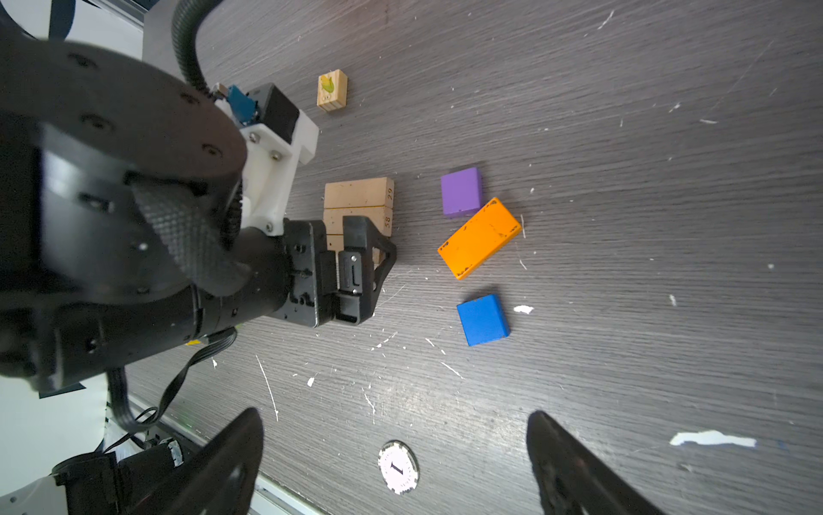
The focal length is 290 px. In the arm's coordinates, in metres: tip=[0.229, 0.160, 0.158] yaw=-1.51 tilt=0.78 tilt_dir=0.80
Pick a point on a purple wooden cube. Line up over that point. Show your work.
Purple wooden cube: pixel (462, 191)
Going straight down, the gripper lands at: (499, 346)
Error right in the picture ~ -0.020 m
Error up in the picture ~ 0.111 m
Picture right, in the arm's axes = (cos(yaw), sin(yaw)) = (cos(-1.51), sin(-1.51)) = (0.061, -0.998)
Picture up, in the arm's axes = (-sin(yaw), cos(yaw)) = (0.998, 0.061)
Move = error right * picture right + error up * picture up = -0.020 * (0.061, -0.998) + 0.111 * (0.998, 0.061) = (0.110, 0.027) m
Goal = tip + move = (0.229, 0.160) + (0.110, 0.027) = (0.339, 0.187) m
Distance to move = sqrt(0.110**2 + 0.027**2) = 0.113 m
Lined up already (within 0.02 m)? 0.113 >= 0.02, so no
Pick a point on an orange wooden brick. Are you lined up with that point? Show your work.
Orange wooden brick: pixel (480, 238)
Going straight down, the gripper lands at: (499, 346)
Error right in the picture ~ -0.008 m
Error up in the picture ~ 0.076 m
Picture right, in the arm's axes = (cos(yaw), sin(yaw)) = (cos(-1.51), sin(-1.51)) = (0.061, -0.998)
Picture up, in the arm's axes = (-sin(yaw), cos(yaw)) = (0.998, 0.061)
Move = error right * picture right + error up * picture up = -0.008 * (0.061, -0.998) + 0.076 * (0.998, 0.061) = (0.075, 0.013) m
Goal = tip + move = (0.229, 0.160) + (0.075, 0.013) = (0.304, 0.173) m
Distance to move = sqrt(0.075**2 + 0.013**2) = 0.076 m
Lined up (within 0.02 m)? 0.076 >= 0.02, so no
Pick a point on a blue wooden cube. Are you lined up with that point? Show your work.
Blue wooden cube: pixel (483, 319)
Going straight down, the gripper lands at: (499, 346)
Error right in the picture ~ -0.008 m
Error up in the picture ~ 0.021 m
Picture right, in the arm's axes = (cos(yaw), sin(yaw)) = (cos(-1.51), sin(-1.51)) = (0.061, -0.998)
Picture up, in the arm's axes = (-sin(yaw), cos(yaw)) = (0.998, 0.061)
Move = error right * picture right + error up * picture up = -0.008 * (0.061, -0.998) + 0.021 * (0.998, 0.061) = (0.020, 0.009) m
Goal = tip + move = (0.229, 0.160) + (0.020, 0.009) = (0.249, 0.169) m
Distance to move = sqrt(0.020**2 + 0.009**2) = 0.022 m
Lined up (within 0.02 m)? 0.022 >= 0.02, so no
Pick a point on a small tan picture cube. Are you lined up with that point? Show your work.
Small tan picture cube: pixel (331, 90)
Going straight down, the gripper lands at: (499, 346)
Error right in the picture ~ -0.156 m
Error up in the picture ~ 0.233 m
Picture right, in the arm's axes = (cos(yaw), sin(yaw)) = (cos(-1.51), sin(-1.51)) = (0.061, -0.998)
Picture up, in the arm's axes = (-sin(yaw), cos(yaw)) = (0.998, 0.061)
Move = error right * picture right + error up * picture up = -0.156 * (0.061, -0.998) + 0.233 * (0.998, 0.061) = (0.223, 0.170) m
Goal = tip + move = (0.229, 0.160) + (0.223, 0.170) = (0.452, 0.330) m
Distance to move = sqrt(0.223**2 + 0.170**2) = 0.280 m
Lined up (within 0.02 m)? 0.280 >= 0.02, so no
